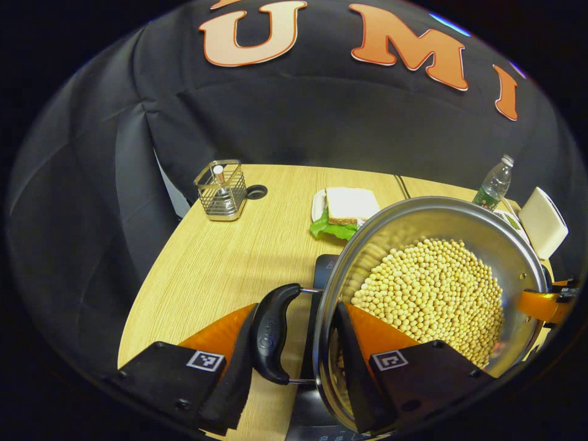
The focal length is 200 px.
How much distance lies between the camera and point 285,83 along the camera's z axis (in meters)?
0.370

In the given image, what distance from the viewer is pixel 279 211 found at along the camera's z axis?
0.456 metres

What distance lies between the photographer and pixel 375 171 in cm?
56.8

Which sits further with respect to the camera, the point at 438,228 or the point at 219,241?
the point at 219,241

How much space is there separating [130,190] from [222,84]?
0.487m

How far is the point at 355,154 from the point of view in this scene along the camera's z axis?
524mm

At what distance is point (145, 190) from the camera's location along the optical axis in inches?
21.52

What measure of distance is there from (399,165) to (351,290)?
531 millimetres

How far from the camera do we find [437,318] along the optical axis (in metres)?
0.134

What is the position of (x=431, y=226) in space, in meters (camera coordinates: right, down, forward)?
(0.154, 0.006, 0.180)

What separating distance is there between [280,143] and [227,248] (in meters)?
0.370

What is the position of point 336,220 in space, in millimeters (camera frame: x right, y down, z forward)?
(83, -1, 377)

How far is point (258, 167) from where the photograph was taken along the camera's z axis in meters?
0.604

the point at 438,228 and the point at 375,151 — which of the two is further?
the point at 375,151

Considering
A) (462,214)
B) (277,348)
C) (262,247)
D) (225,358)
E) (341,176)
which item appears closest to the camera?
(225,358)

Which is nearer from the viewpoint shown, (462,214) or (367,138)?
(462,214)

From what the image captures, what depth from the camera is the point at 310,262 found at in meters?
0.349

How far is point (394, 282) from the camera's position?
167 millimetres

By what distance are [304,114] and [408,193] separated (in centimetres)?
38.9

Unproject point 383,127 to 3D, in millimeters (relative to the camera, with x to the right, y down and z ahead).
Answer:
(240, -287, 436)

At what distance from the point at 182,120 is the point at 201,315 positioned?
0.597m

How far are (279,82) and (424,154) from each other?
18.49 inches

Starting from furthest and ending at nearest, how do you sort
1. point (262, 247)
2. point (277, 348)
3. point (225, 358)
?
1. point (262, 247)
2. point (277, 348)
3. point (225, 358)
